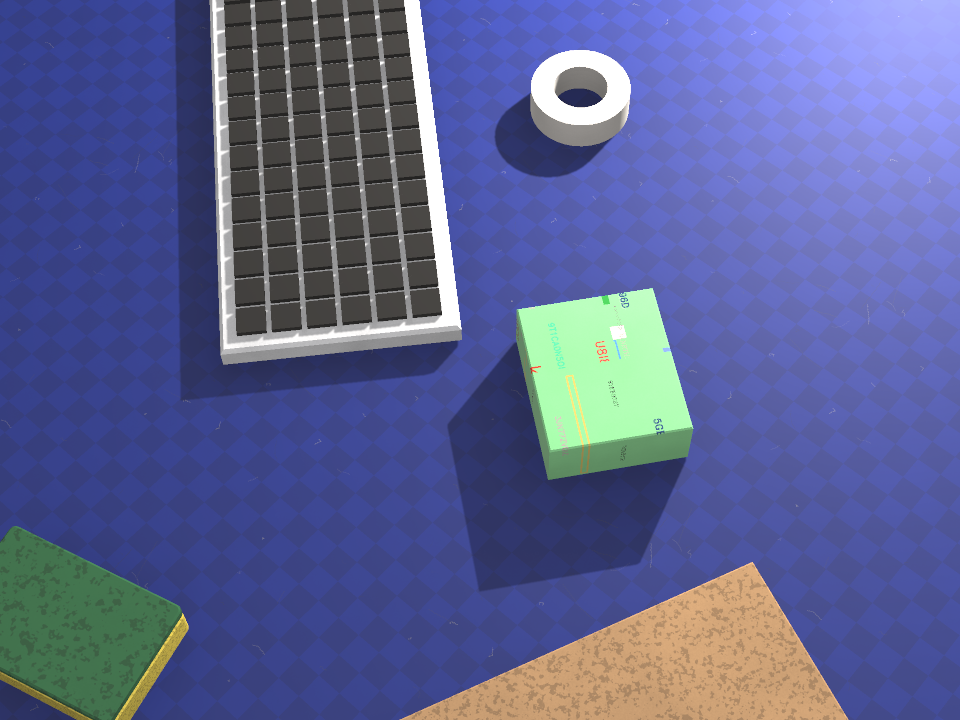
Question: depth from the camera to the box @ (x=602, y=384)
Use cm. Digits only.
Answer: 80.5

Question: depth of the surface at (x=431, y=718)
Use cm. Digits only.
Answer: 66.3

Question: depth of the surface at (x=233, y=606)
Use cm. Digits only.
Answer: 77.7

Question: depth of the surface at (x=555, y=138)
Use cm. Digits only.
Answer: 93.0

